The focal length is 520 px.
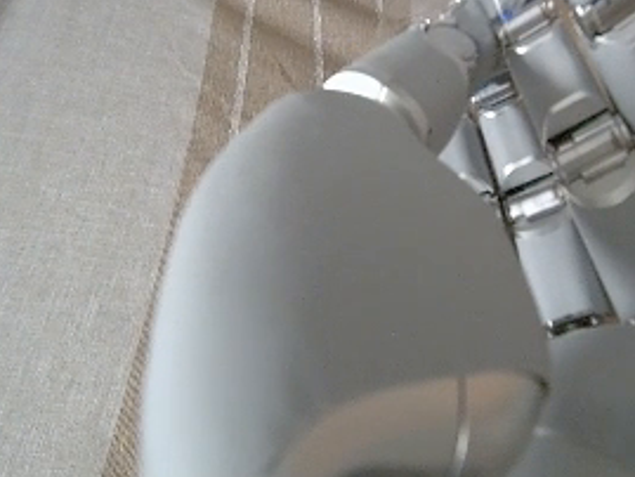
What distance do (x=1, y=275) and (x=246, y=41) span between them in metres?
0.40

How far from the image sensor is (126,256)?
59.9cm

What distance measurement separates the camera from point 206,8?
2.655 feet

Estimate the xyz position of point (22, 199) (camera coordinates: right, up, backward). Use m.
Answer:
(-0.307, 0.042, -0.637)

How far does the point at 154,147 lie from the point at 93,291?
0.580ft

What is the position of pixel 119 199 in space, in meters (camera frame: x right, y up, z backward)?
(-0.211, 0.042, -0.634)

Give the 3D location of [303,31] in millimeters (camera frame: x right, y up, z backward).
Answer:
(-16, 285, -785)

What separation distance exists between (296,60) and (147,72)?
0.19 meters

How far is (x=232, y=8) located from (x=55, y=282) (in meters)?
0.44

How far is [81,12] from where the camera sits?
79.7cm

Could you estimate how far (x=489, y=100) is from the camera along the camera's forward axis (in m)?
0.12

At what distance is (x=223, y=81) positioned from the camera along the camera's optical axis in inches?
28.78

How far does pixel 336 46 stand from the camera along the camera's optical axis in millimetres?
769

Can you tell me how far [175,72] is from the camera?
74.0 centimetres

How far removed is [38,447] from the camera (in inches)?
20.00

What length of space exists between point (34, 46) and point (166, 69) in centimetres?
16.9

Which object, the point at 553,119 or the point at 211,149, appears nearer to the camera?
the point at 553,119

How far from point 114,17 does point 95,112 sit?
17.1 centimetres

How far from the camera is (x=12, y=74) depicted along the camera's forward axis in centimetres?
73.5
